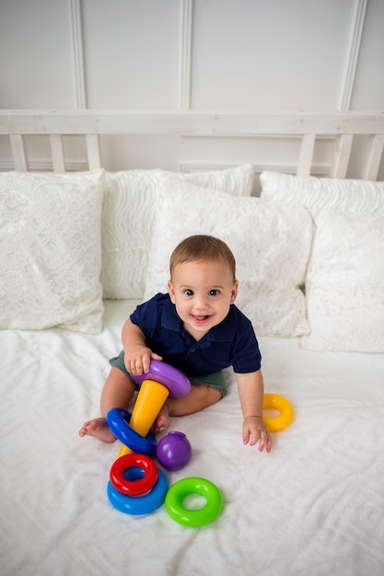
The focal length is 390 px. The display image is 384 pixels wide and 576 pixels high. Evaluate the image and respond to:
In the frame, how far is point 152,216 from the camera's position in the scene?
1.51 metres

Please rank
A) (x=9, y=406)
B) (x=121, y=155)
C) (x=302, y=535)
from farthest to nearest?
1. (x=121, y=155)
2. (x=9, y=406)
3. (x=302, y=535)

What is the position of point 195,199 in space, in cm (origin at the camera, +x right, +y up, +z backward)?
(1, 31, -138)

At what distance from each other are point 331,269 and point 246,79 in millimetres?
850

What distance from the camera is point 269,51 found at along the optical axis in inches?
60.7

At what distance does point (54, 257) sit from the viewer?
52.1 inches

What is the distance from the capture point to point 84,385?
3.80ft

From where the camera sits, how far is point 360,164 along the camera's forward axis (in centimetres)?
172

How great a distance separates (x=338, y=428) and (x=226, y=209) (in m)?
0.77

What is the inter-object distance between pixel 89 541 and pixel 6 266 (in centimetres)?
88

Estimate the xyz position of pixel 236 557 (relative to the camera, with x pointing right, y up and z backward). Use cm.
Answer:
(8, -50, -74)

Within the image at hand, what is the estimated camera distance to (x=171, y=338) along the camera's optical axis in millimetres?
1104

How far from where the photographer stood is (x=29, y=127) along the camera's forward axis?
1.50 m

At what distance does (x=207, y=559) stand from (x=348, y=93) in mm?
1658

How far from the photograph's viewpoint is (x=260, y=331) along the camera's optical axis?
4.61ft

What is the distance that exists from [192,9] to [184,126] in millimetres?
430

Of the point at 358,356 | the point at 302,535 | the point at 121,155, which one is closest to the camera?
the point at 302,535

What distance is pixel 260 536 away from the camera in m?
0.77

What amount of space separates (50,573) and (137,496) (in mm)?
196

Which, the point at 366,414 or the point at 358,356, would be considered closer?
the point at 366,414

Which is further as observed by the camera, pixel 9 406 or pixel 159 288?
pixel 159 288

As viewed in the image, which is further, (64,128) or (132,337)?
(64,128)

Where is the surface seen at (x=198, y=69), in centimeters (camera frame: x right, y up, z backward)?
(3, 87, -158)
